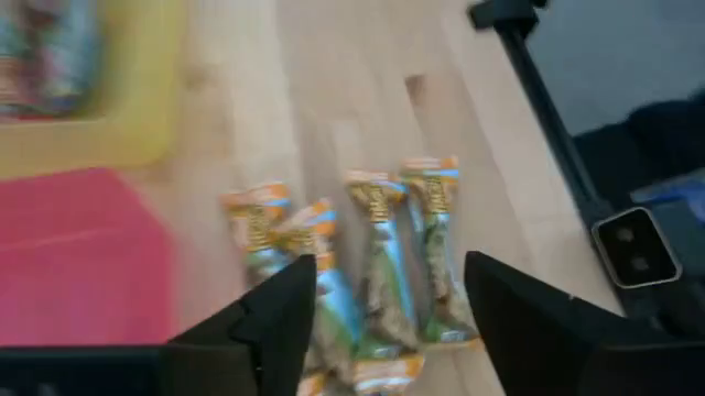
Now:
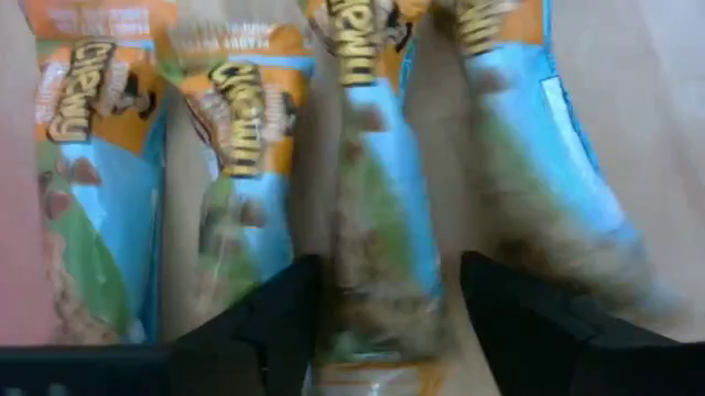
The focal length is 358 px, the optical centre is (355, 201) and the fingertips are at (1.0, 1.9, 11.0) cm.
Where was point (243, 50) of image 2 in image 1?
[302, 222]
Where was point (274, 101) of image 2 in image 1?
[319, 239]
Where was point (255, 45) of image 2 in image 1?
[306, 218]
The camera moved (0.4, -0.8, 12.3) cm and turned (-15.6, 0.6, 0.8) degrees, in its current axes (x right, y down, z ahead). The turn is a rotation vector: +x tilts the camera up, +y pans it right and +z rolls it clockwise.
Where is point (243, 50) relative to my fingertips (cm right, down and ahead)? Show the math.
Same point in image 1: (302, 222)
Lens distortion: small
Without the rotation = (302, 222) rotated by (15.6, -0.6, -0.8) degrees = (297, 124)
Shift in y = 124 - 50 = 74 px
Pixels from centre = 124 - 201 = -77 px
Depth = (focal length * move down - pixels from centre * move ahead) / shift = (358 * (-0.8) - (-77) * 12.3) / 74 = (-286.4 - (-947.1)) / 74 = 660.7 / 74 = 8.9 cm
Right of the camera = (x - centre x) * depth / focal length = (243 - 355) * 8.9 / 358 = -2.8 cm
Down from the camera = (y - centre y) * depth / focal length = (50 - 201) * 8.9 / 358 = -3.8 cm
Offset = (right, down, depth) - fingertips = (-2.8, -3.8, 8.9) - (1.0, 1.9, 11.0) = (-3.8, -5.7, -2.1) cm
Between the fingers? no
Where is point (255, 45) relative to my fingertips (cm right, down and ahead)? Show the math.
Same point in image 1: (306, 218)
Lens distortion: small
Without the rotation = (306, 218) rotated by (15.6, -0.6, -0.8) degrees = (300, 120)
Shift in y = 120 - 45 = 75 px
Pixels from centre = 120 - 201 = -81 px
Depth = (focal length * move down - pixels from centre * move ahead) / shift = (358 * (-0.8) - (-81) * 12.3) / 75 = (-286.4 - (-996.3)) / 75 = 709.9 / 75 = 9.5 cm
Right of the camera = (x - centre x) * depth / focal length = (255 - 355) * 9.5 / 358 = -2.7 cm
Down from the camera = (y - centre y) * depth / focal length = (45 - 201) * 9.5 / 358 = -4.1 cm
Offset = (right, down, depth) - fingertips = (-2.7, -4.1, 9.5) - (1.0, 1.9, 11.0) = (-3.7, -6.0, -1.5) cm
Between the fingers? no
